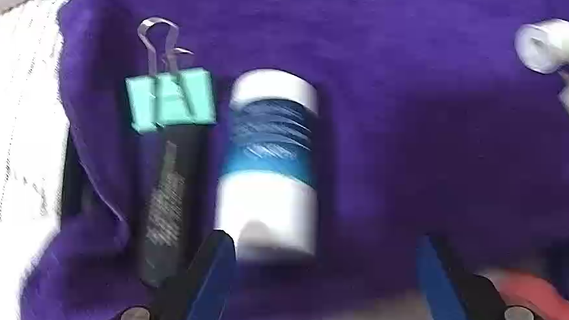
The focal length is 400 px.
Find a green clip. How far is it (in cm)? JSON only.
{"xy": [157, 100], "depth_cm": 18.4}
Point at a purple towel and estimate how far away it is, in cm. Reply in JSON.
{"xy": [435, 129], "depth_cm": 20.1}
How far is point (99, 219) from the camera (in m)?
0.145
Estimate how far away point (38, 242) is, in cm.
15.8
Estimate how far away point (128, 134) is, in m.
0.180
